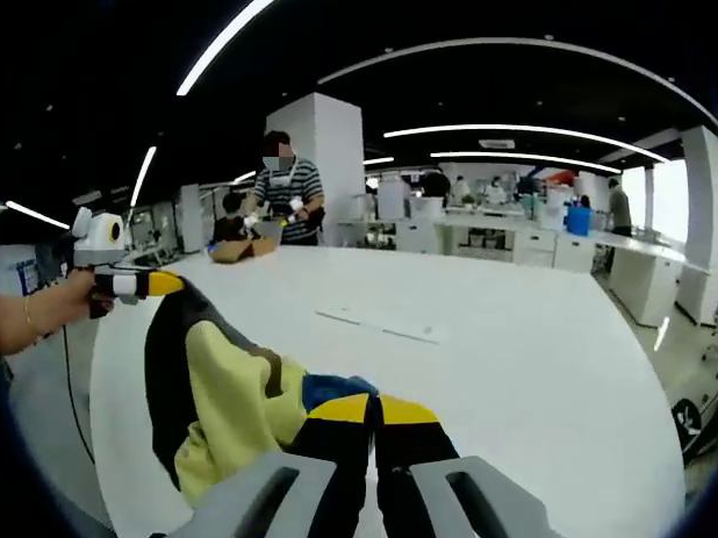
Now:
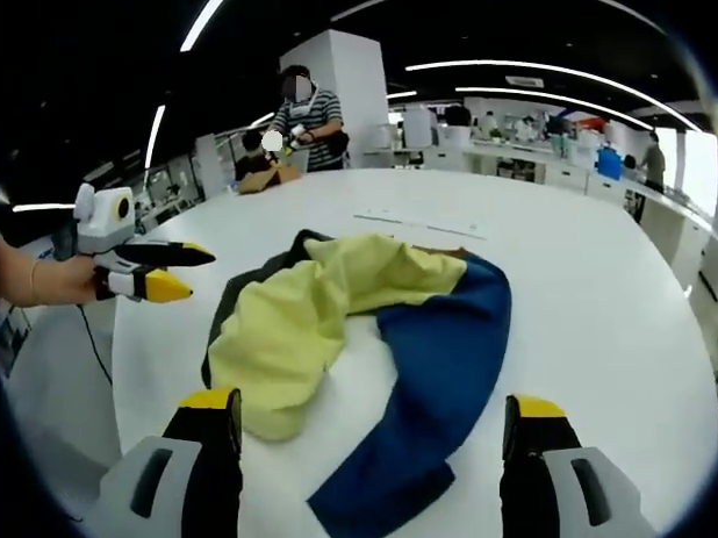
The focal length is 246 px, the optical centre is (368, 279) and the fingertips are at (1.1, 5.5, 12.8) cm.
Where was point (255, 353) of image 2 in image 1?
[218, 470]
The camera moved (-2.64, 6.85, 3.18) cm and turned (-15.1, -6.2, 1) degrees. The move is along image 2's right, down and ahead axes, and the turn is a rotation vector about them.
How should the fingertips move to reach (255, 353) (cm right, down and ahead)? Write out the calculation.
Same point in image 1: (218, 470)
Lens distortion: too large to triangulate
Estimated depth ≈ 16.8 cm
Right of the camera ≈ -8.6 cm
Down from the camera ≈ 5.7 cm
From the fingertips = (right, down, depth) - fingertips = (-8.6, 5.7, 16.8) - (1.1, 5.5, 12.8) = (-9.7, 0.2, 4.0) cm
Is that point where the fingertips would close? no
